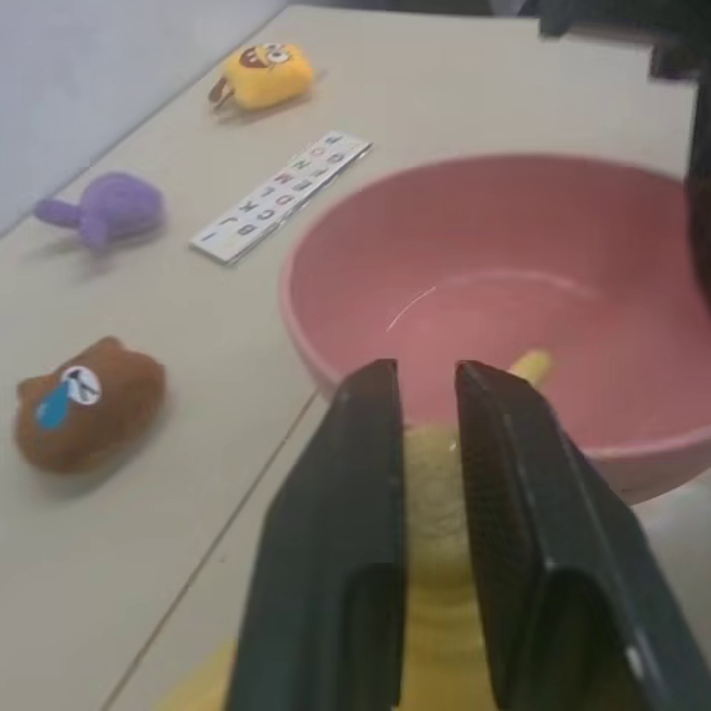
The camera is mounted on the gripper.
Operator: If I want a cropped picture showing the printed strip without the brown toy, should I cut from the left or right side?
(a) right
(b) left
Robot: b
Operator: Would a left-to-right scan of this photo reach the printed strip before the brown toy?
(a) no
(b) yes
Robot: a
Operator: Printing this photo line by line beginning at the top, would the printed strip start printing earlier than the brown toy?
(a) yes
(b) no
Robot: a
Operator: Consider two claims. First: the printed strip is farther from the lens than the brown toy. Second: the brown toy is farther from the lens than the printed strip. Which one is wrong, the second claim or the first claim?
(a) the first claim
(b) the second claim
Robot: b
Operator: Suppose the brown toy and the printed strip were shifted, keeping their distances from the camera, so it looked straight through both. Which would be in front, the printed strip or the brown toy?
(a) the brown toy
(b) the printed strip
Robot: a
